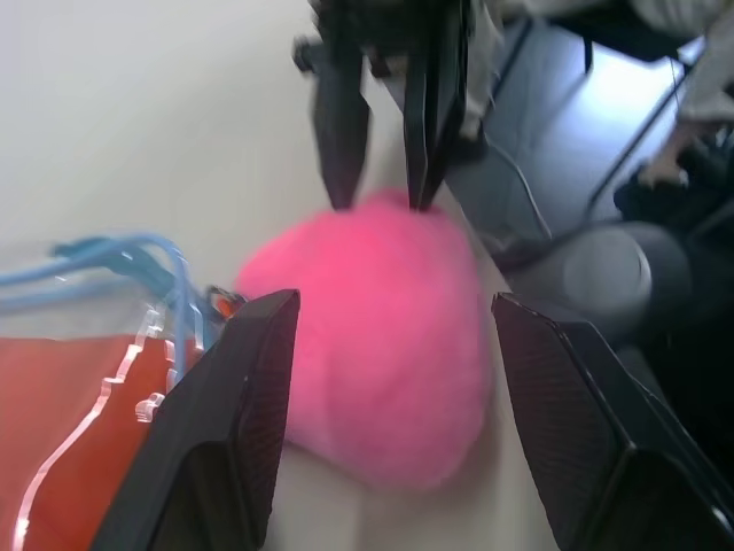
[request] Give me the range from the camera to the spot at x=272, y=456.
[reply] 7.2cm.
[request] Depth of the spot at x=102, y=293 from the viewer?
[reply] 19.0cm.
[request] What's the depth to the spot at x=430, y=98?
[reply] 15.4cm.
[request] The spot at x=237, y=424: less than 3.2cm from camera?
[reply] No.
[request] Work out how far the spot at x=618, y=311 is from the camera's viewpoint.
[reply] 33.3cm.
